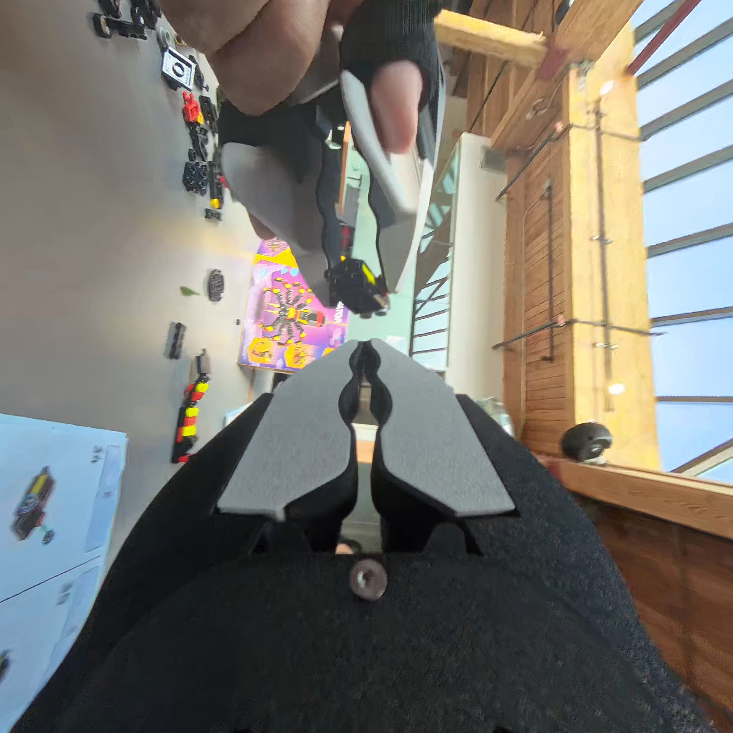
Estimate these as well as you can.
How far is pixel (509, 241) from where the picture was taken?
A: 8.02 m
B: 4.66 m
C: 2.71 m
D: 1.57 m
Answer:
B
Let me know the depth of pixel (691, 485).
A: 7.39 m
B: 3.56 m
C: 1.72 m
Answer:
C
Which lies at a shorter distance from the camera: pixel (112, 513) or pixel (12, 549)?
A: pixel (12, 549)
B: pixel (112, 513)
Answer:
A
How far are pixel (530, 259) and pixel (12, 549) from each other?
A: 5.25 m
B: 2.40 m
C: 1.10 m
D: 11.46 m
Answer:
A
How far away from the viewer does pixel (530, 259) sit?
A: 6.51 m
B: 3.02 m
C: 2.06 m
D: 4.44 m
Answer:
D
